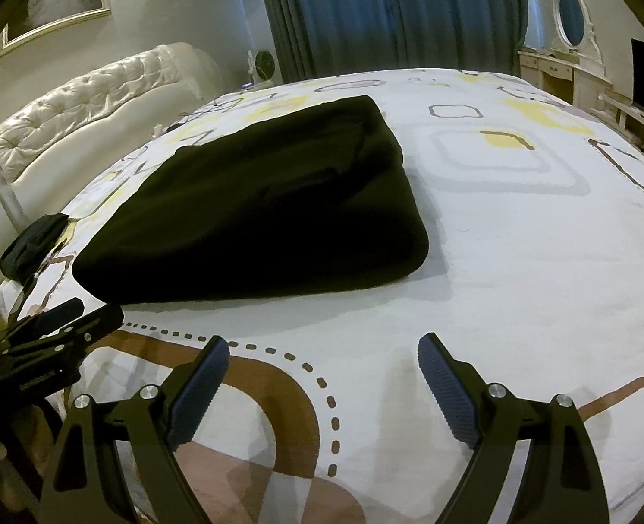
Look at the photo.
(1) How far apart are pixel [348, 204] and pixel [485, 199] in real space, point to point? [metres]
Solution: That's roughly 0.150 metres.
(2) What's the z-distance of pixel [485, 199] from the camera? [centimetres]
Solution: Its depth is about 20.6 centimetres.
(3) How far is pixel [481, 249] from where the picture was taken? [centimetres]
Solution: Looks like 16.9 centimetres.
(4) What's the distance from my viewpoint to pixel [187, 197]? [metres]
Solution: I'd say 0.204 metres.
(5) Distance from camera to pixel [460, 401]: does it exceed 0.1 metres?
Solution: no
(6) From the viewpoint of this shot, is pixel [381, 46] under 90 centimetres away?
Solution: no
